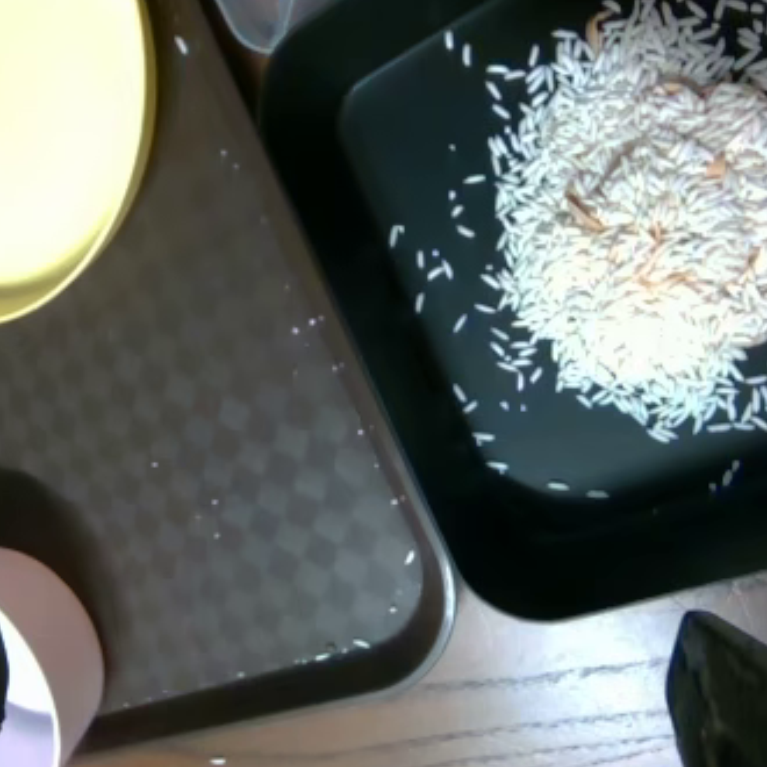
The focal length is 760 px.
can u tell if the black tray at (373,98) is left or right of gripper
Right
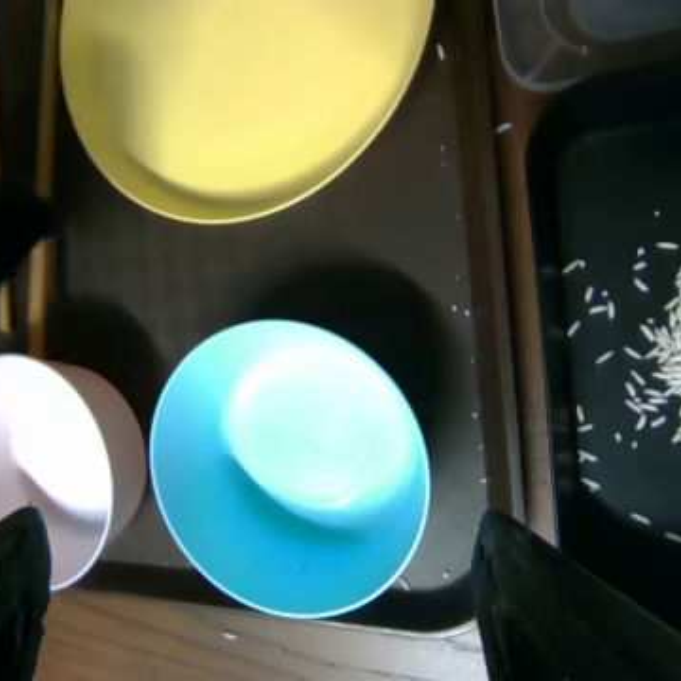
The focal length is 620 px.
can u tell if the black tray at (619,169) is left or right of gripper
Right
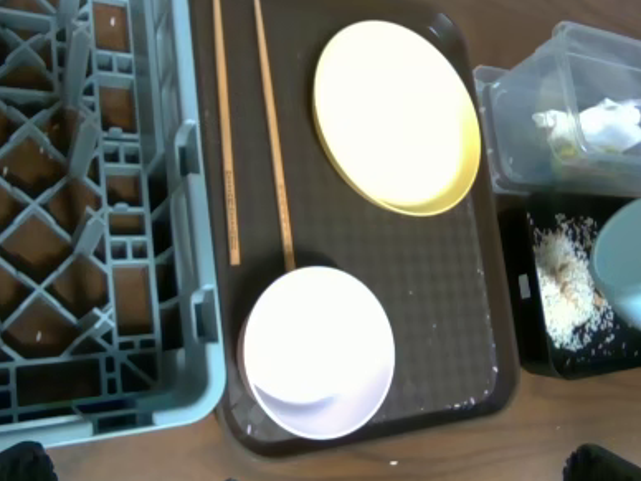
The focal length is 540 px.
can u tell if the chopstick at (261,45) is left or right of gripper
Left
